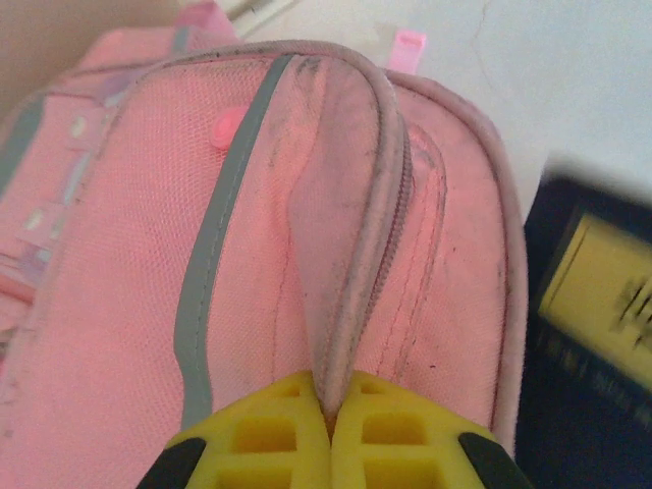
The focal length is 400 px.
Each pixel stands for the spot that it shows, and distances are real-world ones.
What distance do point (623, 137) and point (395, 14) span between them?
21.9cm

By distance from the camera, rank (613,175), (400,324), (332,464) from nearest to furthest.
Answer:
(332,464) → (400,324) → (613,175)

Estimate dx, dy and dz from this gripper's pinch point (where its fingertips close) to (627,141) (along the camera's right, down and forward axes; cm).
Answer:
(23.8, -11.6, 22.4)

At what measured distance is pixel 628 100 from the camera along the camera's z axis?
0.326 m

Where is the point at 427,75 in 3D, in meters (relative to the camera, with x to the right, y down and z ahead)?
(0.086, -0.143, 0.342)

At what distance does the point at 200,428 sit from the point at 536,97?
363 mm

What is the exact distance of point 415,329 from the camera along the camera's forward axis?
10.7cm

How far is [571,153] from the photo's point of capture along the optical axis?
1.042 ft

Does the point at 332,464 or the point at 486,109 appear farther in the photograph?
the point at 486,109

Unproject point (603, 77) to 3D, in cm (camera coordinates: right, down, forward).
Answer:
(23.2, -13.8, 33.2)

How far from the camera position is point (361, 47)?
356mm

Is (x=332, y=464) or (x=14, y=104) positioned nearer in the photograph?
(x=332, y=464)

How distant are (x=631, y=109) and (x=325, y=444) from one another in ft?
1.271

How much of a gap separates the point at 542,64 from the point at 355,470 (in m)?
0.383

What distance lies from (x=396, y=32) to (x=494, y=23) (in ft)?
0.284

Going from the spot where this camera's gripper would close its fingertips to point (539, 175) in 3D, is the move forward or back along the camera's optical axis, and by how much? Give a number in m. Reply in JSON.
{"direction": "forward", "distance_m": 0.221}

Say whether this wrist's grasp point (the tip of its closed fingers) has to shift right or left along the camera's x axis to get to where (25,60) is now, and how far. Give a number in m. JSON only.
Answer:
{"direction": "left", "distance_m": 0.231}

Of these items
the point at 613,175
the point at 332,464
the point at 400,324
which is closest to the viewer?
the point at 332,464

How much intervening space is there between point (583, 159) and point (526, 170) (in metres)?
0.046

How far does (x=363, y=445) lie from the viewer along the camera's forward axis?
0.061 meters

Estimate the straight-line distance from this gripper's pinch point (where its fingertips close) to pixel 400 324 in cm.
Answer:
2.6

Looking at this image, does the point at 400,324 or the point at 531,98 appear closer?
the point at 400,324

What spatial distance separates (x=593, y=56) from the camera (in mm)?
338

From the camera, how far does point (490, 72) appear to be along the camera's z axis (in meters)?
0.340

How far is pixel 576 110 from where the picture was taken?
1.071 feet

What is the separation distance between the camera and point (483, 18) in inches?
13.96

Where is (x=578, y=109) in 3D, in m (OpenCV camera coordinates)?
(0.207, -0.109, 0.327)
